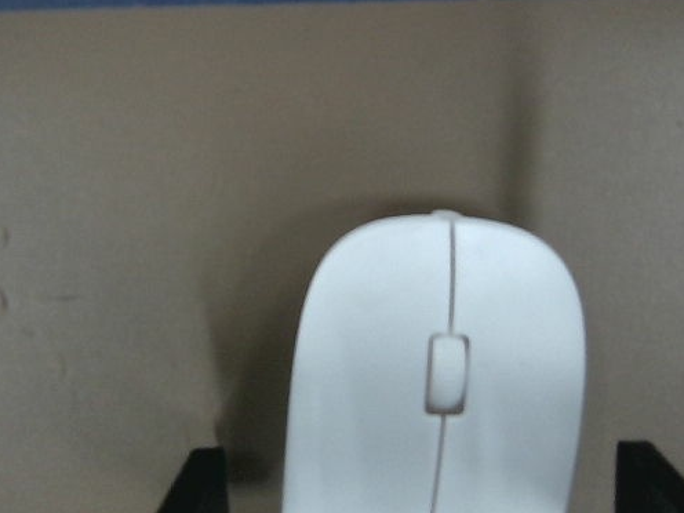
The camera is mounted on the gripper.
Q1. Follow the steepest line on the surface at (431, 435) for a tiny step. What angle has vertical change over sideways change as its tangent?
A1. 6°.

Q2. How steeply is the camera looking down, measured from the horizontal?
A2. 68°.

